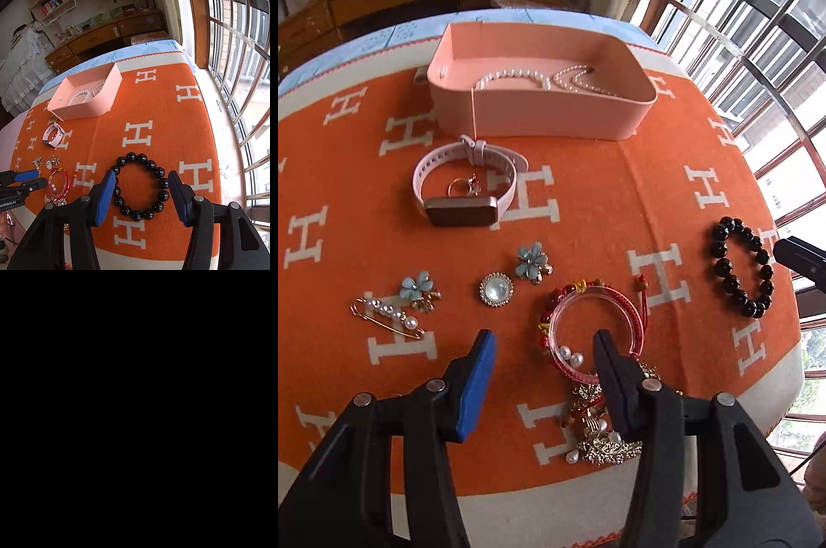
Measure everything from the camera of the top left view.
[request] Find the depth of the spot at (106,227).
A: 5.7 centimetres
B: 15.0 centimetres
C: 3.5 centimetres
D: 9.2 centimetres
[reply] B
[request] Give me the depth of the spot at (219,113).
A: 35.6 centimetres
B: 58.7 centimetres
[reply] B
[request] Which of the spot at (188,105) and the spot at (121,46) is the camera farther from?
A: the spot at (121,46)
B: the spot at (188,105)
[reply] A
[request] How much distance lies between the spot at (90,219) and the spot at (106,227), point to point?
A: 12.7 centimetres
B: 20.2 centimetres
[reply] A
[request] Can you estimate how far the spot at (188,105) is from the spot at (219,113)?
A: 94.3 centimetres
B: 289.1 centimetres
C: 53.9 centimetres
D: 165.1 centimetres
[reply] C
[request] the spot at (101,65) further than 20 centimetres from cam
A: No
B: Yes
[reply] B
